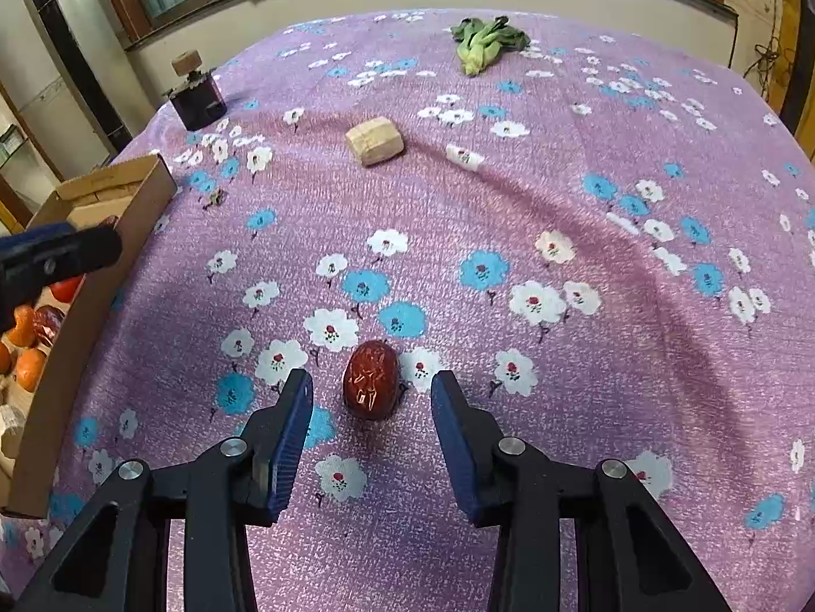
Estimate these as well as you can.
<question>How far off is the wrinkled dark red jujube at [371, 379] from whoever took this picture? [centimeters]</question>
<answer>Approximately 13.1 centimeters.</answer>
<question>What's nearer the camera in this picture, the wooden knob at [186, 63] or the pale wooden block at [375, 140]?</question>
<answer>The pale wooden block.</answer>
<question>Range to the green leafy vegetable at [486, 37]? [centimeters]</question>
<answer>Approximately 29.7 centimeters.</answer>
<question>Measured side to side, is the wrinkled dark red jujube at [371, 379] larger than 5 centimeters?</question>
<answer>No.</answer>
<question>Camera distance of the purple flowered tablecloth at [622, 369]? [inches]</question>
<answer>Approximately 4.8 inches.</answer>
